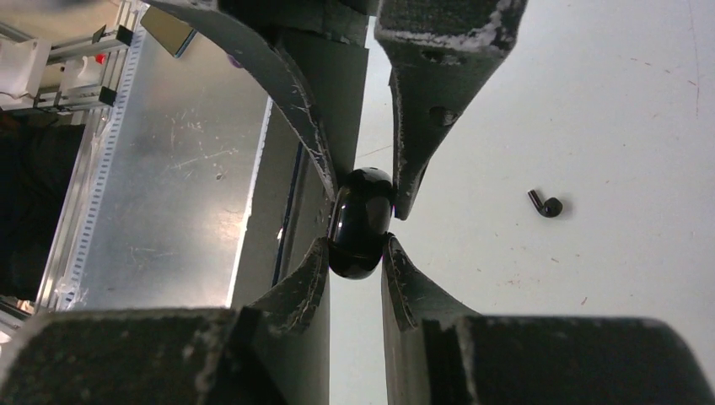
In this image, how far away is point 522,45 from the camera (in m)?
0.351

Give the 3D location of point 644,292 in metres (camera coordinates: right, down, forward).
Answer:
(0.216, 0.067, 0.272)

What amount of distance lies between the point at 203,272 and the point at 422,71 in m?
0.470

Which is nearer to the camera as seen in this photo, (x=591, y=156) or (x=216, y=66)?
(x=591, y=156)

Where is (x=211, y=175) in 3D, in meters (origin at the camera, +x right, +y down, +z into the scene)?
(-0.208, -0.040, 0.505)

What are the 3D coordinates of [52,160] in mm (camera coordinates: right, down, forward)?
(-615, -87, 717)

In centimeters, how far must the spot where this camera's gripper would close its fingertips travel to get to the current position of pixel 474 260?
21.3

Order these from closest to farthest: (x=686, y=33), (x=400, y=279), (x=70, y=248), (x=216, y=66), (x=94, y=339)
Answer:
(x=94, y=339) < (x=400, y=279) < (x=686, y=33) < (x=216, y=66) < (x=70, y=248)

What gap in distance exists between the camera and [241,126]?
497mm

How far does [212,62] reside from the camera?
55.5 centimetres

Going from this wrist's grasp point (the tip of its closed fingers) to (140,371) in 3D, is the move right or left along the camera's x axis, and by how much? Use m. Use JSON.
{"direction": "left", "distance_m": 0.018}

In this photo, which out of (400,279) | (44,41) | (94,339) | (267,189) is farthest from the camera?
(44,41)

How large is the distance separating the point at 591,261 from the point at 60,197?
0.858 m

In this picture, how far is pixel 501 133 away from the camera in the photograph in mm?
343

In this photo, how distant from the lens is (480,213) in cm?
33.8

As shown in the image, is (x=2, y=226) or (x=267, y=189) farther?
(x=2, y=226)

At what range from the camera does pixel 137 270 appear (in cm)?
53.6

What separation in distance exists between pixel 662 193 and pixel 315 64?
0.305 metres

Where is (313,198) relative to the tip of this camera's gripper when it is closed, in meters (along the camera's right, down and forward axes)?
(-0.054, -0.023, 0.273)

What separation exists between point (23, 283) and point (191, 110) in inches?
19.54

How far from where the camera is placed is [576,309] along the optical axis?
290 mm

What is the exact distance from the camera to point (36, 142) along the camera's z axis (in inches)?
29.78

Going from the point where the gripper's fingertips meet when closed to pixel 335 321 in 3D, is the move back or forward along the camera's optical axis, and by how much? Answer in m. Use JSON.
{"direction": "back", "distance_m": 0.082}

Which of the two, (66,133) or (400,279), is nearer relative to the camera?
(400,279)

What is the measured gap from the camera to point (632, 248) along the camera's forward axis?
11.05 inches

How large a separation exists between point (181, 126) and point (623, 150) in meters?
0.561

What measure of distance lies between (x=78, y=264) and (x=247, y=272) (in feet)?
1.238
